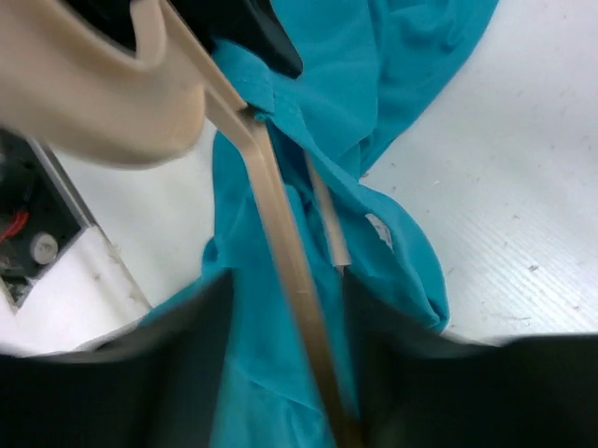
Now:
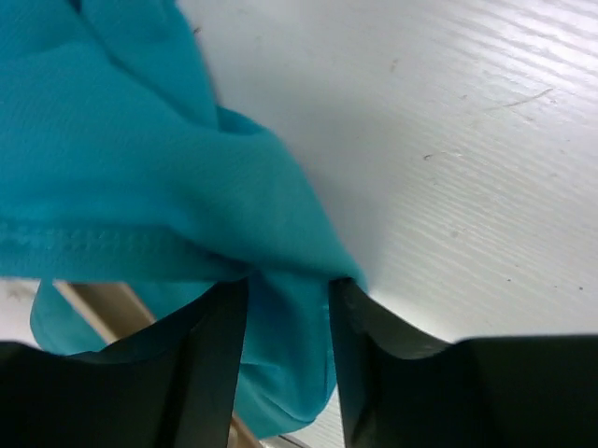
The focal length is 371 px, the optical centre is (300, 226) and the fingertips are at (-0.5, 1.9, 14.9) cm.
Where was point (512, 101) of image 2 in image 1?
[507, 315]
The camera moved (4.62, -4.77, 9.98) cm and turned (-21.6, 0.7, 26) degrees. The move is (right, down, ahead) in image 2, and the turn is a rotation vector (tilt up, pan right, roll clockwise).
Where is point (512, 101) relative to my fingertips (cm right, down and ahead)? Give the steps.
Match in image 1: (507, 315)
Lens distortion: small, but the shift is too small to rely on once the turn is undone
Depth by eye ≈ 13.0 cm
Right of the camera = (x - centre x) · depth / focal length = (512 - 300) · 13.0 / 371 = 7.4 cm
Down from the camera = (y - centre y) · depth / focal length = (101 - 226) · 13.0 / 371 = -4.4 cm
From the fingertips = (right, down, depth) - fingertips = (7.4, -4.4, 13.0) - (-0.5, 1.9, 14.9) = (7.9, -6.3, -1.9) cm
Would closing now pinch that exact spot? no
